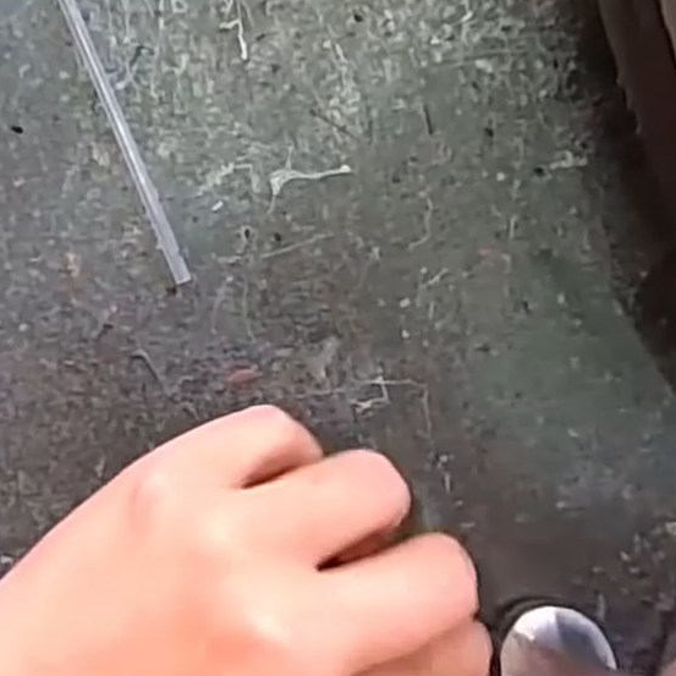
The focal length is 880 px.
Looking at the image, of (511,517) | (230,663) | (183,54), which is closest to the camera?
(230,663)

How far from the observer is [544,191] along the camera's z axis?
0.244 metres

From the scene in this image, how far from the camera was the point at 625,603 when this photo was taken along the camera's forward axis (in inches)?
10.07

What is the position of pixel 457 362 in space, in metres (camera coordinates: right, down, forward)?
(0.030, 0.005, 0.244)

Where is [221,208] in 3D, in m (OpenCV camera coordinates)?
(-0.031, -0.035, 0.232)

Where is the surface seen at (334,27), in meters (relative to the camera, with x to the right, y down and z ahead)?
(-0.001, -0.084, 0.232)

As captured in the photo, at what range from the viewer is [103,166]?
0.226 metres

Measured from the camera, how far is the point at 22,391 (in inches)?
8.98

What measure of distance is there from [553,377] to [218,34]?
127 millimetres

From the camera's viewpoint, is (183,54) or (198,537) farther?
(183,54)

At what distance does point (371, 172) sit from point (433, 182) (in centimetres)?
1.7

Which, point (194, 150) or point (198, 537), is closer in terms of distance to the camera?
point (198, 537)

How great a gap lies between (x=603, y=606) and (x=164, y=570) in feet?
0.416

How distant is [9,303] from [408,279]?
106 mm

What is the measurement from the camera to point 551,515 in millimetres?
251

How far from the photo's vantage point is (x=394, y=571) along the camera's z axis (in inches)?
7.54

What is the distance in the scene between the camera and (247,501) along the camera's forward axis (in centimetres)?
19.0

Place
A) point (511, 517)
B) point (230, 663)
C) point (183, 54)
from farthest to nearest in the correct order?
point (511, 517), point (183, 54), point (230, 663)

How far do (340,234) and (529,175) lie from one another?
0.174 feet

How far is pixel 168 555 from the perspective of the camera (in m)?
0.182

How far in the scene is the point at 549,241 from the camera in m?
0.245

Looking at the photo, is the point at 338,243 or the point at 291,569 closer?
the point at 291,569
